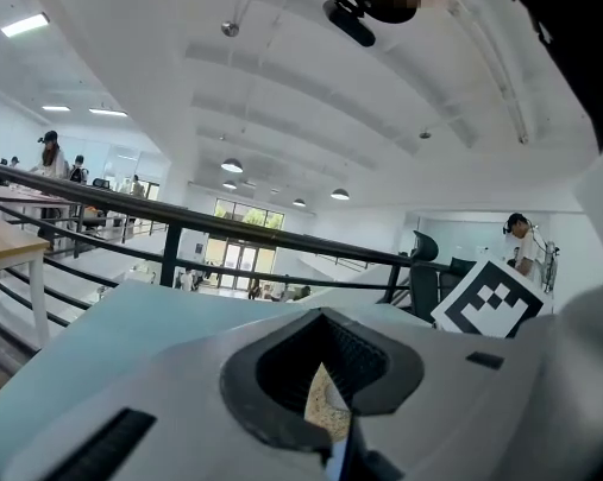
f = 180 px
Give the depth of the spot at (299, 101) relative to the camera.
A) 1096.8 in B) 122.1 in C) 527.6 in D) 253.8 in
B
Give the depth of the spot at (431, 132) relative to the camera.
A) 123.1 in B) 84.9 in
A
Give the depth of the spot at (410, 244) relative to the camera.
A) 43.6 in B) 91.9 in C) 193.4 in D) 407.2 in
C
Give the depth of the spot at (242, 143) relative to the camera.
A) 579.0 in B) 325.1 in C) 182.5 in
C
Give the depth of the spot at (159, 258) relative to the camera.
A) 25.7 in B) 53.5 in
A
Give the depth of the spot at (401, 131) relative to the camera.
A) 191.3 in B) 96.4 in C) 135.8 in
C
